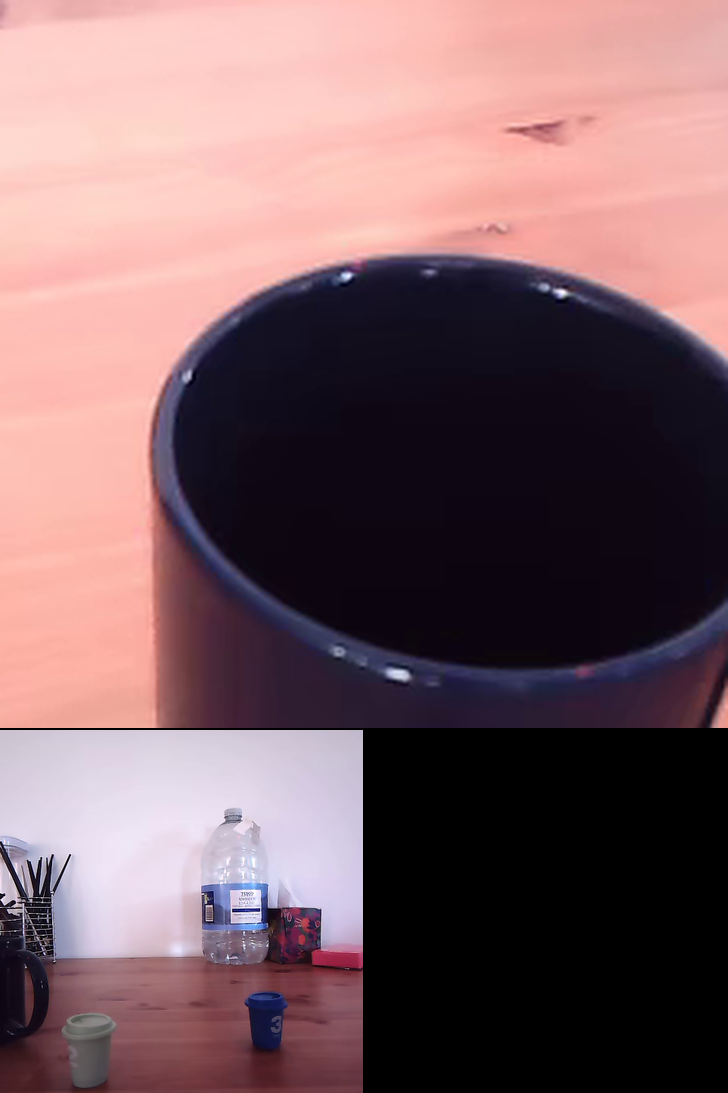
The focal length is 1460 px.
**Measured from the camera, is the surface at <199, 703> farther than the mug @ <482, 609>?**
No.

**whether the surface at <501, 125> is farther from the viewer than the surface at <176, 563>**
Yes.

**how far away is the surface at <385, 212> from the camera in this shot
Answer in inches.**
16.2 in.

**Distance of the surface at <291, 469> from the lens, in inches?**
9.0 in.

**How far apart are the surface at <199, 703> and the mug @ <482, 609> in real space, point to point, in inches?**
3.2 in.

**How far off is the surface at <683, 699> from whoever took this picture, in inches?**
6.8 in.

